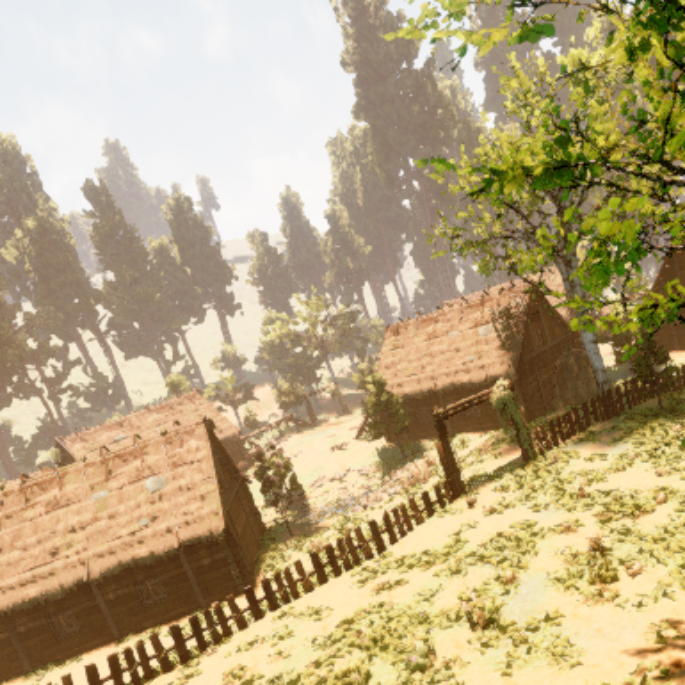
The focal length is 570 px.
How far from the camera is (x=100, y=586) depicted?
25.0 metres

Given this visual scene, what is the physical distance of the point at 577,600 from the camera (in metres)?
11.7

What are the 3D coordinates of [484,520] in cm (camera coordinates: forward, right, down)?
(1876, 498, 622)

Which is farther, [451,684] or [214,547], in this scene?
[214,547]

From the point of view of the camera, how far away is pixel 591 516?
52.2 feet

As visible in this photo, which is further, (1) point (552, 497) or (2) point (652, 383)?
(2) point (652, 383)

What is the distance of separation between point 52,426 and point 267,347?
95.6 feet

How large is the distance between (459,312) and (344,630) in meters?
27.1

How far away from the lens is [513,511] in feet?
61.0

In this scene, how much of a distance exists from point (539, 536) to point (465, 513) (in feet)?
15.4

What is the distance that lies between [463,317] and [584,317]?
31.4 meters

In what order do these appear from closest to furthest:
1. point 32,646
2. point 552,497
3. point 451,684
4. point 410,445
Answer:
point 451,684, point 552,497, point 32,646, point 410,445

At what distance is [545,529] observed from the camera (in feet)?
53.1

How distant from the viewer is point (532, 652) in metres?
10.5

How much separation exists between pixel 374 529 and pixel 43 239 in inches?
3066

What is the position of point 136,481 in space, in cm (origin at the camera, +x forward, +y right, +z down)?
(2742, -976, 679)

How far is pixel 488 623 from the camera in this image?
1205 centimetres

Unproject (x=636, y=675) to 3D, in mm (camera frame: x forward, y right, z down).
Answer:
(8598, 5014, 5664)

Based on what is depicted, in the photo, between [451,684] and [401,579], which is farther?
[401,579]

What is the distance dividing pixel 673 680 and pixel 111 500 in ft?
81.4

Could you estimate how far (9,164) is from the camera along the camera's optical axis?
281 feet

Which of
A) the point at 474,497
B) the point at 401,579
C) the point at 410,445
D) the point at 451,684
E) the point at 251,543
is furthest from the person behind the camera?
the point at 410,445

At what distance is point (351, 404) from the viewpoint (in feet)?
226
